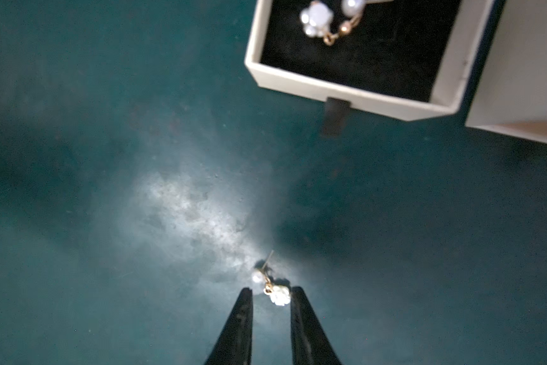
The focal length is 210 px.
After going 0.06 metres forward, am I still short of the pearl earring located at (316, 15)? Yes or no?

no

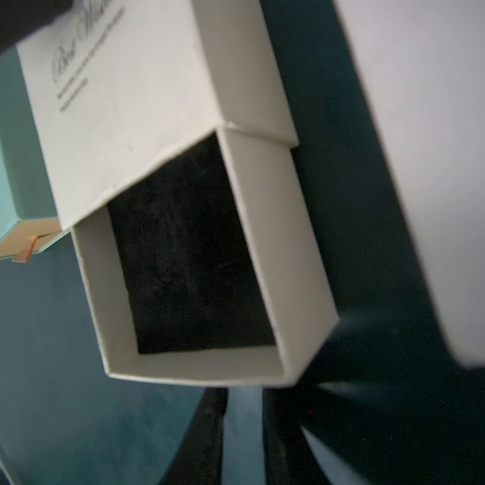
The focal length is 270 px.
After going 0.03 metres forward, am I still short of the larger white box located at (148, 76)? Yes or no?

no

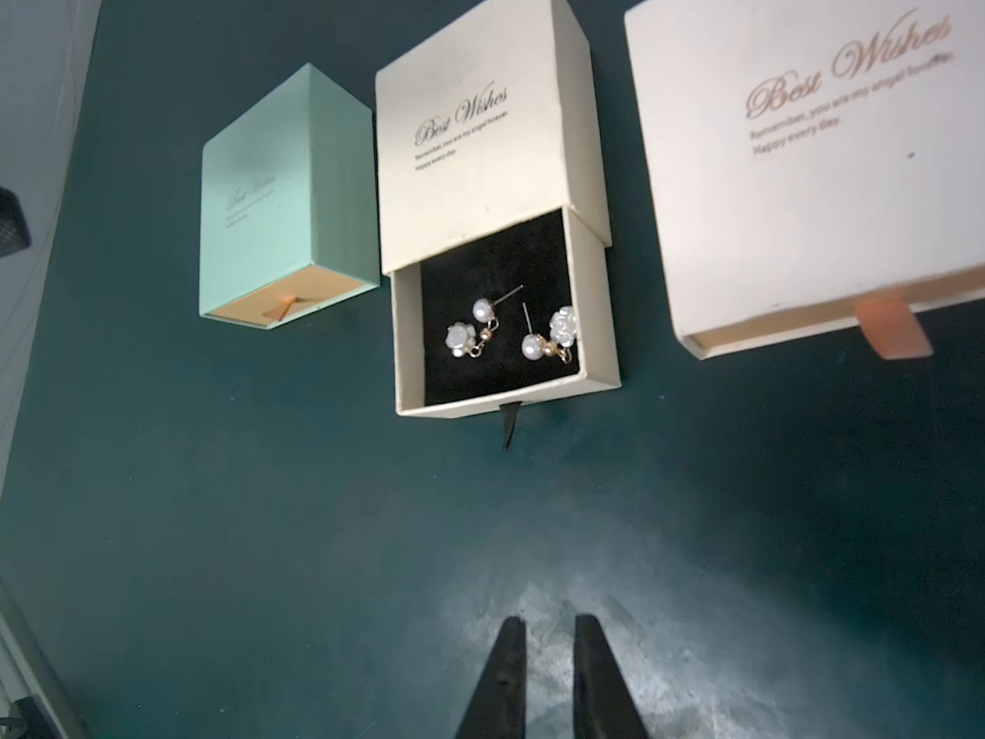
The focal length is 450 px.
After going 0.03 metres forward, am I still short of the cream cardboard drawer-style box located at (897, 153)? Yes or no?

yes

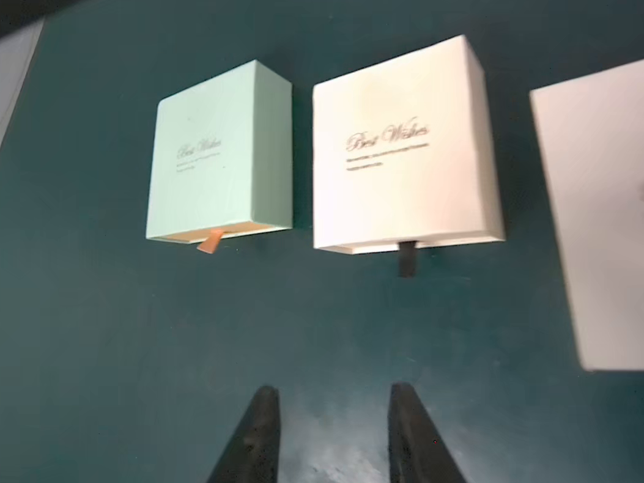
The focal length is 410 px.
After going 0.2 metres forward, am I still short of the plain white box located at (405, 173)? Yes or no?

no

